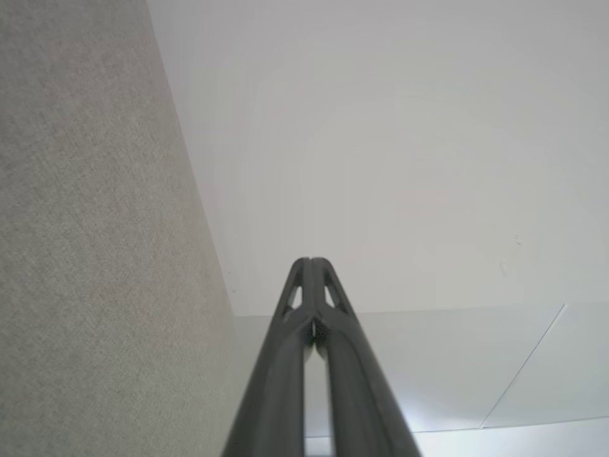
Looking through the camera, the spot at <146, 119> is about 28.7 centimeters away.
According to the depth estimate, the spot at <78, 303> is 19.5 centimeters from the camera.
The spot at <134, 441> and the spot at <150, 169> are 22.9 centimeters apart.
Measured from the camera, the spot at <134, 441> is 25.3 centimeters away.
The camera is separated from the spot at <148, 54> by 30.0 centimeters.
